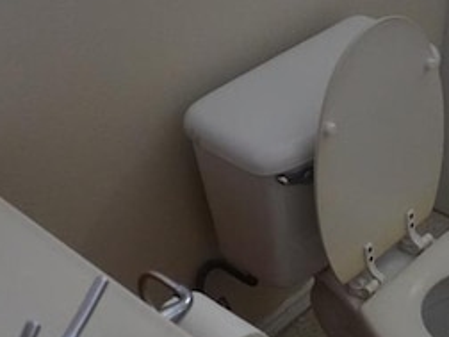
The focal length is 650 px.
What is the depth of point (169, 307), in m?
0.590
